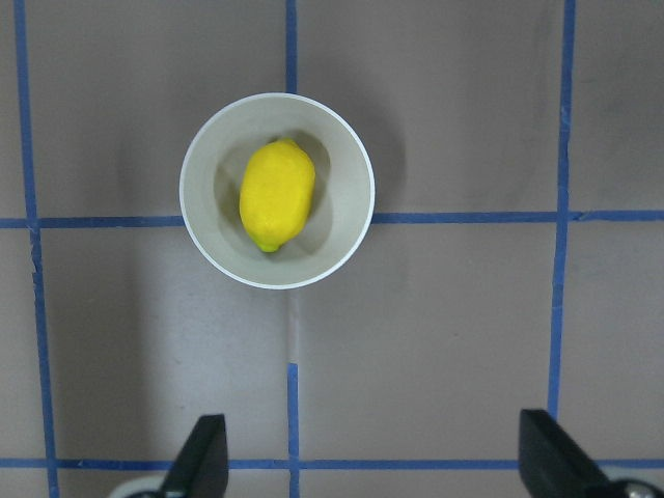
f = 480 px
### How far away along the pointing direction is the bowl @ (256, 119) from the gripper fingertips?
About 24.8 cm.

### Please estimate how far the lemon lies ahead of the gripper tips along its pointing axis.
About 23.4 cm.

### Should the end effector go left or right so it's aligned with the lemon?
Left.

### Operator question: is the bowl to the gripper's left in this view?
Yes.

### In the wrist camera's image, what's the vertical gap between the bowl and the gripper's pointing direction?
Up by 13.6 cm.

